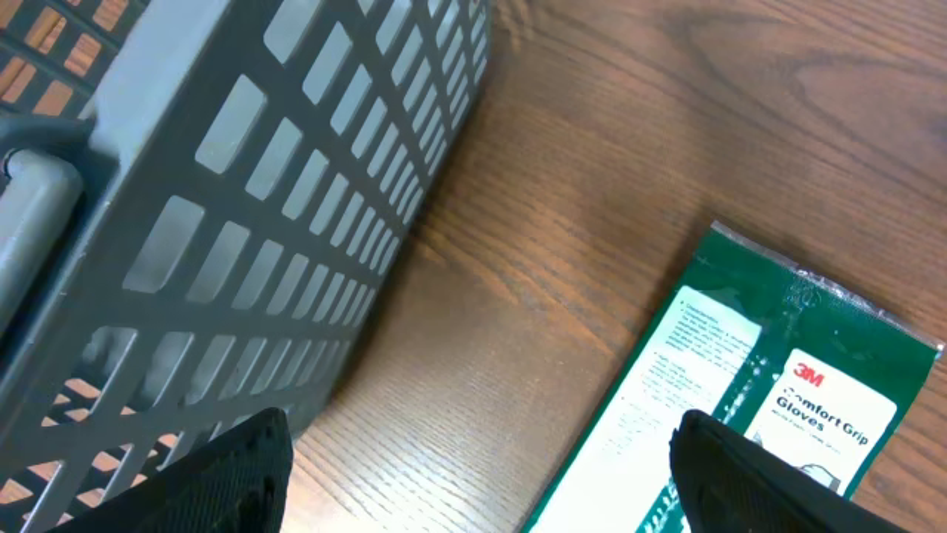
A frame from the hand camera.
<question>Is the package at (767, 350) left or right of the robot hand?</question>
<answer>right</answer>
<question>The package at (767, 350) — how far ahead of the fingertips along the approach axis?</question>
<answer>159 mm</answer>
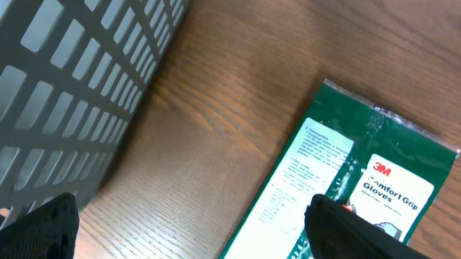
<question>Is the green glove package at (361, 157) left or right of the robot hand?</question>
<answer>right</answer>
<question>The green glove package at (361, 157) — how far ahead of the fingertips along the approach axis?</question>
<answer>161 mm</answer>
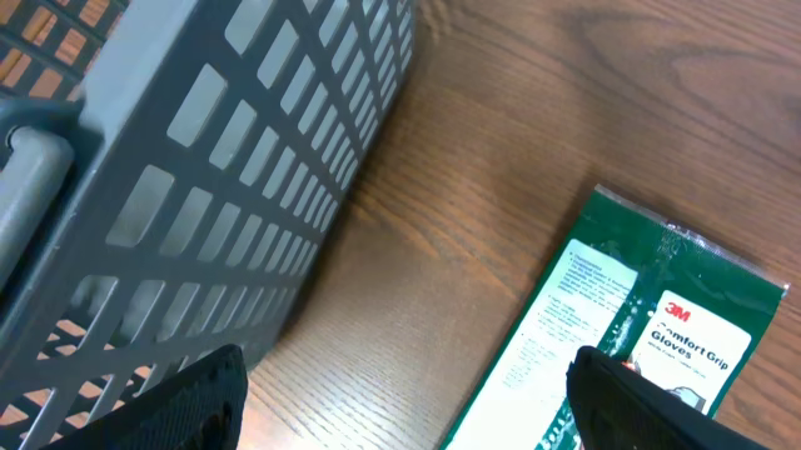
<question>Is the package at (646, 294) left or right of the robot hand?</question>
<answer>right</answer>
<question>The package at (646, 294) — how far ahead of the fingertips along the approach axis?</question>
<answer>160 mm</answer>
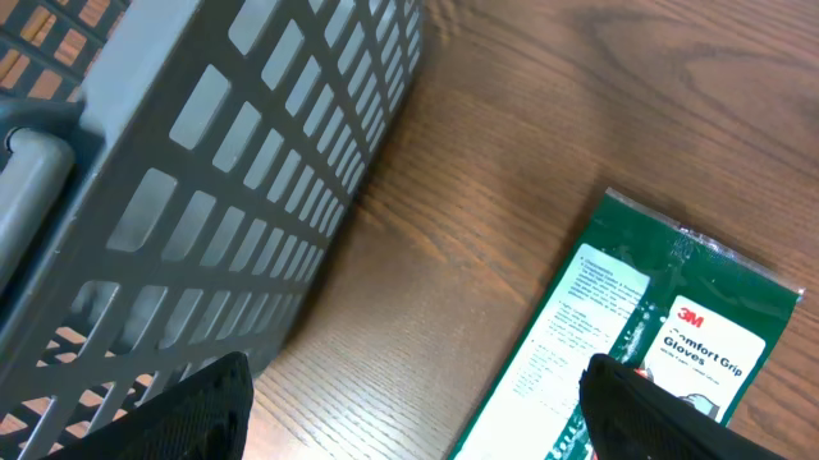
<question>Is the green glove package at (660, 300) left or right of the robot hand?</question>
<answer>right</answer>
<question>The green glove package at (660, 300) — how far ahead of the fingertips along the approach axis?</question>
<answer>161 mm</answer>
